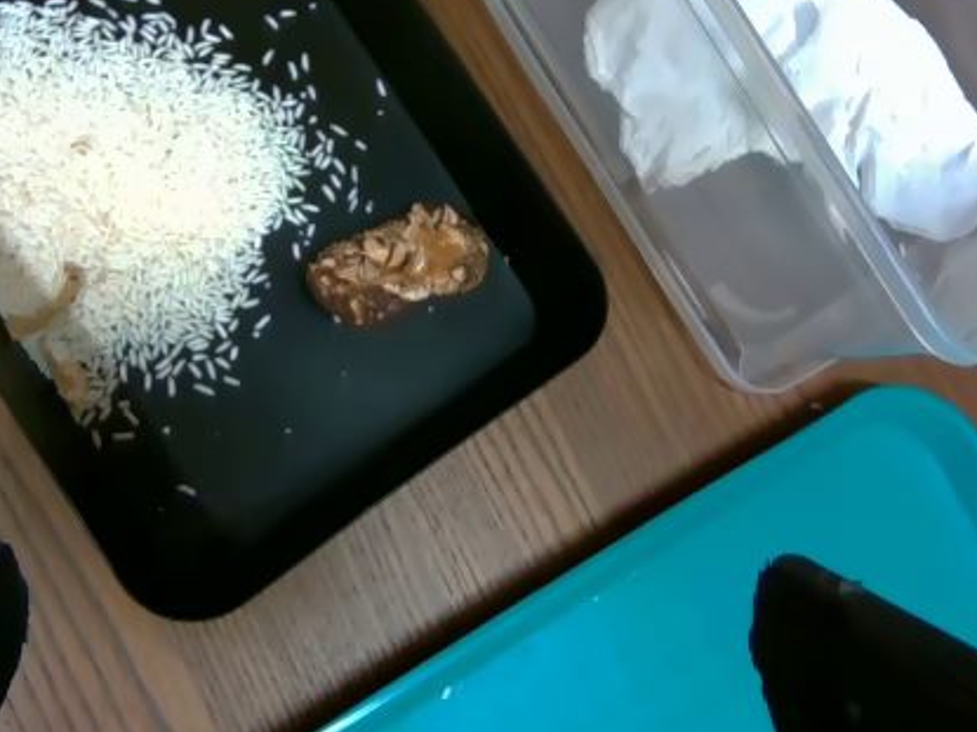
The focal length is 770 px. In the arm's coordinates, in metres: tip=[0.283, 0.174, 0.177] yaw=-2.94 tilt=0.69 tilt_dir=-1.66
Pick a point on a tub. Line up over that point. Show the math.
Tub: at (747, 295)
Spot straight below the gripper: (270, 512)
Error right in the image ≈ 0.177 m
Error up in the image ≈ 0.083 m
Image right, in the arm's axes = (cos(yaw), sin(yaw)) = (cos(-2.94), sin(-2.94)) = (-0.980, -0.200)
Image up, in the arm's axes = (-sin(yaw), cos(yaw)) = (0.200, -0.980)
Move = error right × image right + error up × image up = 0.177 × (-0.980, -0.200) + 0.083 × (0.200, -0.980) = (-0.157, -0.117) m
Goal = tip + move = (0.283, 0.174) + (-0.157, -0.117) = (0.126, 0.057) m
Distance to move = √((-0.157)² + (-0.117)²) = 0.196 m
Lined up before the move (within 0.02 m)? 0.196 ≥ 0.02, so no
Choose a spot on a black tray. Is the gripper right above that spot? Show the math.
Black tray: at (342, 436)
Spot straight below the gripper: (270, 512)
Error right in the image ≈ 0.025 m
Error up in the image ≈ 0.027 m
Image right, in the arm's axes = (cos(yaw), sin(yaw)) = (cos(-2.94), sin(-2.94)) = (-0.980, -0.200)
Image up, in the arm's axes = (-sin(yaw), cos(yaw)) = (0.200, -0.980)
Move = error right × image right + error up × image up = 0.025 × (-0.980, -0.200) + 0.027 × (0.200, -0.980) = (-0.019, -0.031) m
Goal = tip + move = (0.283, 0.174) + (-0.019, -0.031) = (0.264, 0.143) m
Distance to move = √((-0.019)² + (-0.031)²) = 0.036 m
Lined up (within 0.02 m)? 0.036 ≥ 0.02, so no
